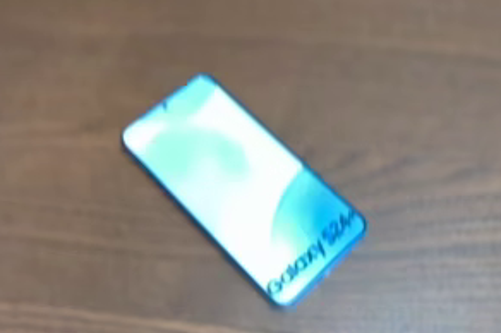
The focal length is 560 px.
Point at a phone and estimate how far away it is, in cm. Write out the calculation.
Pixel: (265, 206)
Edge pixels: (201, 226), (281, 146)
Apparent size = sqrt((281 - 201)**2 + (226 - 146)**2) = 113 px
Real size ~ 7.2 cm
Distance = focal length * real size / apparent size = 560 * 7.2 / 113 = 35.7 cm
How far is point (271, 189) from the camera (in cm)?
34.7
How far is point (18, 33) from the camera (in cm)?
41.3
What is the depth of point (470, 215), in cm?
35.0
